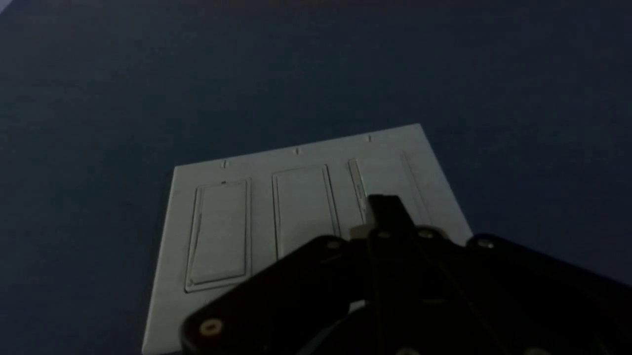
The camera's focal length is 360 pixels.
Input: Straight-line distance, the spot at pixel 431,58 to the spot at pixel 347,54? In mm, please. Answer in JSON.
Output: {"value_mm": 66}
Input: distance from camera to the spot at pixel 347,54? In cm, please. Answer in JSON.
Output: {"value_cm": 29.5}
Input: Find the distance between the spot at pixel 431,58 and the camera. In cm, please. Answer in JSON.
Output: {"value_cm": 27.6}
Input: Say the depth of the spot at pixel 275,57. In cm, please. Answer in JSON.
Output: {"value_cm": 30.8}
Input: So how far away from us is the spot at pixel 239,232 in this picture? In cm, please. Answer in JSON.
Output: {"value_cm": 19.3}
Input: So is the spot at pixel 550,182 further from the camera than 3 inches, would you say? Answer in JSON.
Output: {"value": true}
